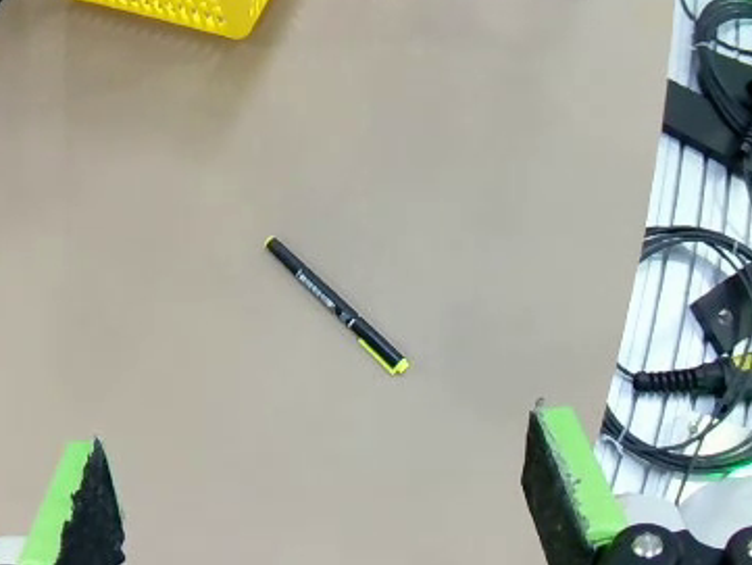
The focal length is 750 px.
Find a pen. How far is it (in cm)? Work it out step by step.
Position in the image: (317, 286)
Edges: (270, 238), (403, 371)
Span in pixels = sqrt((403 - 270)^2 + (371 - 238)^2) = 188 px
Physical span ≈ 13.2 cm
Depth = focal length * physical span / span in pixels = 750 * 13.2 / 188 = 52.7 cm
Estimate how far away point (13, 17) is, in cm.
65.6
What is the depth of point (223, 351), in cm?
51.2
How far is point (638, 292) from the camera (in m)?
0.645
